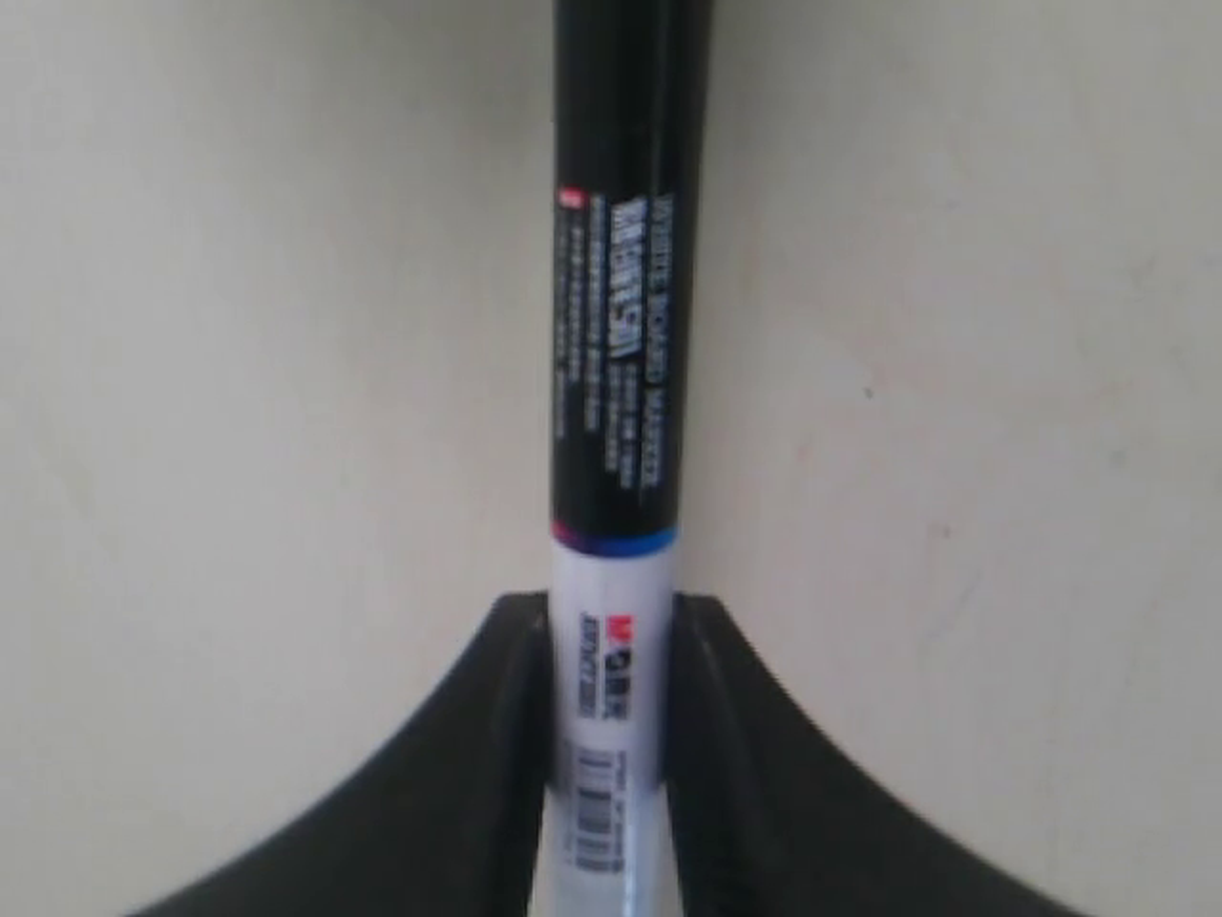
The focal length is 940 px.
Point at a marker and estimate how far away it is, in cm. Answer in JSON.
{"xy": [631, 56], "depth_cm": 7.8}
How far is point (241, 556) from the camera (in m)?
0.16
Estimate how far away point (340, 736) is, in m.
0.17
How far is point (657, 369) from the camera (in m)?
0.09
